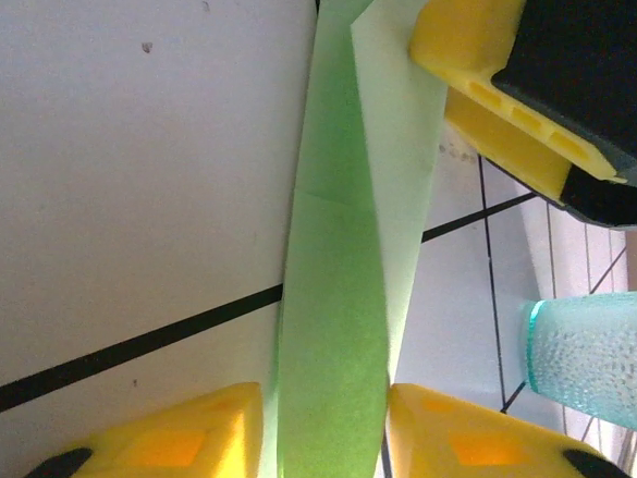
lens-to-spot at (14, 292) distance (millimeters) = 68
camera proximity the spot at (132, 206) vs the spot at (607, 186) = spot at (132, 206)
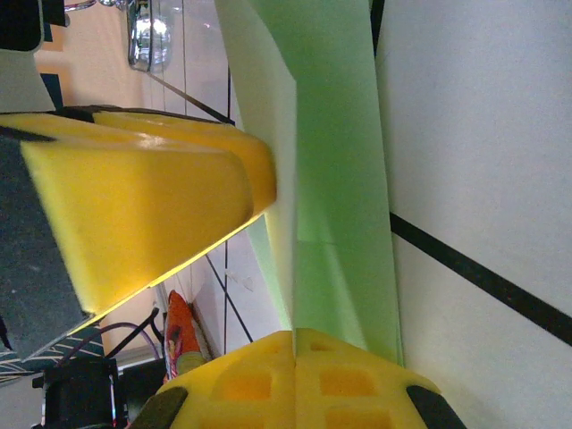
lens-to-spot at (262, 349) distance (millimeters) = 79
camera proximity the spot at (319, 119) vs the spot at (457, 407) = spot at (457, 407)
